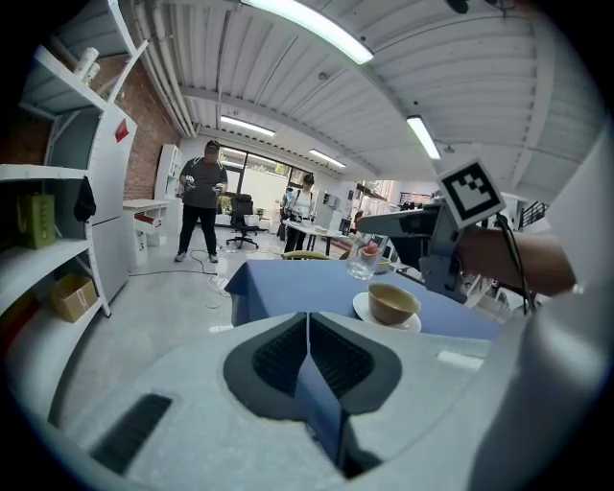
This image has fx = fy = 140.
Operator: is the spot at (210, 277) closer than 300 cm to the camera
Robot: Yes.
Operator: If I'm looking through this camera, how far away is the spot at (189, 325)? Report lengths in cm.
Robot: 85.9 cm.
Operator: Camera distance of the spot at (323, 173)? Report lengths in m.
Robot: 5.137 m.
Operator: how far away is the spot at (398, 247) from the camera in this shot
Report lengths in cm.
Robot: 21.9 cm.
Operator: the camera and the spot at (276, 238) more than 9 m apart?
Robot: No.
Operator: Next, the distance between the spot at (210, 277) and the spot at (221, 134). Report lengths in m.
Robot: 4.141 m.
